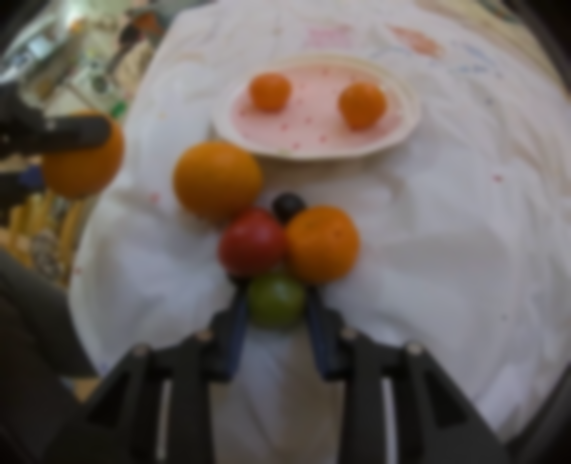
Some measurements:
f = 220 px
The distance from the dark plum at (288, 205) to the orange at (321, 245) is 0.04 m.
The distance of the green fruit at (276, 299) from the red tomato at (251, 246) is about 0.03 m.
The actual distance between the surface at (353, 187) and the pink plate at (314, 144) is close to 0.06 m.
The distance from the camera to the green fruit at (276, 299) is 0.11 m.
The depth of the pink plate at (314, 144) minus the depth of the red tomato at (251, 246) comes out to 0.07 m.
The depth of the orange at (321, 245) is 0.11 m.
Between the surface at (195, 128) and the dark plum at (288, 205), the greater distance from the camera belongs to the surface at (195, 128).
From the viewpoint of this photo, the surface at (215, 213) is 0.14 m away.
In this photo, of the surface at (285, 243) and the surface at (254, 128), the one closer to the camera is the surface at (285, 243).
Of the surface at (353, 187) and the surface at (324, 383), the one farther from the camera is the surface at (353, 187).
